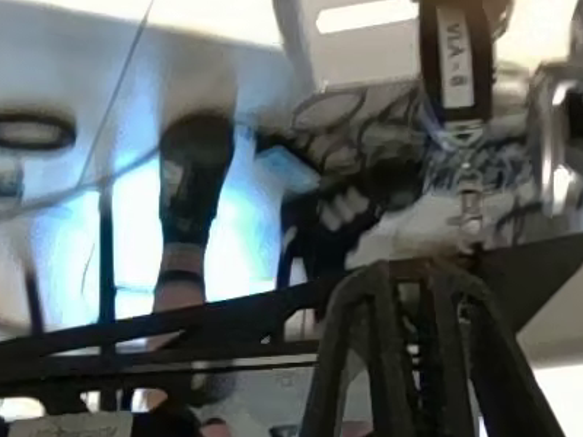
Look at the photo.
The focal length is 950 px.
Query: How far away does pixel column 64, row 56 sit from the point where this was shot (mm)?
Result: 1247
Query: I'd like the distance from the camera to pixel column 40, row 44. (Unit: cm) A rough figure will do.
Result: 122
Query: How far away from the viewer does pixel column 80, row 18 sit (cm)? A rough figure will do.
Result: 118
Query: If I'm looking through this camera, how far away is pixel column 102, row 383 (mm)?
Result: 347
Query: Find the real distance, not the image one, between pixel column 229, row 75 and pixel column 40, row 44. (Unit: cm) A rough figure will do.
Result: 25
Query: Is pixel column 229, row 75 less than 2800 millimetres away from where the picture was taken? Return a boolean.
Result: True
